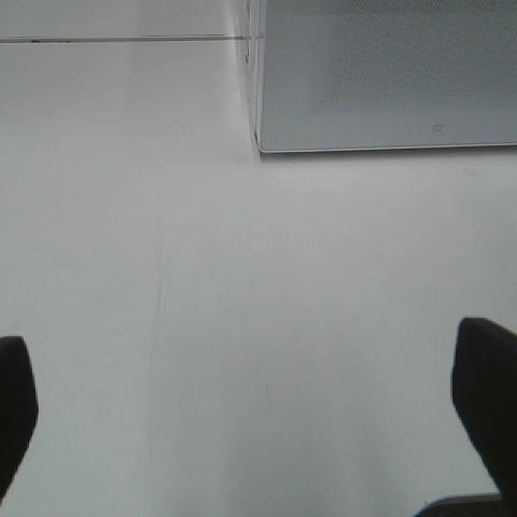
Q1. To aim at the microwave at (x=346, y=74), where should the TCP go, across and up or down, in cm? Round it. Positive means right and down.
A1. [9, -4]

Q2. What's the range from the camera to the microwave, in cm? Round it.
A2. 46

